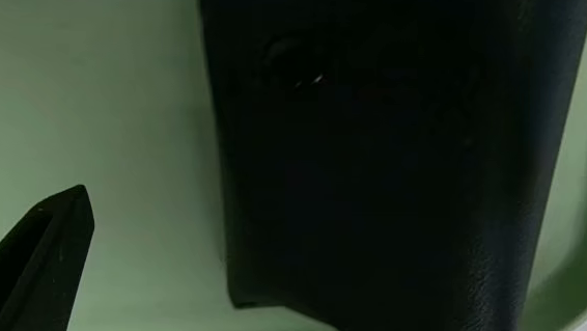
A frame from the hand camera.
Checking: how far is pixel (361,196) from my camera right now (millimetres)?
133

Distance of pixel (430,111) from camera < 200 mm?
yes

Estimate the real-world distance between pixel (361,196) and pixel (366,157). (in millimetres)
9

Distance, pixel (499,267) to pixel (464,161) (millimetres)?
25

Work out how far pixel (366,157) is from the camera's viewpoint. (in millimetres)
128

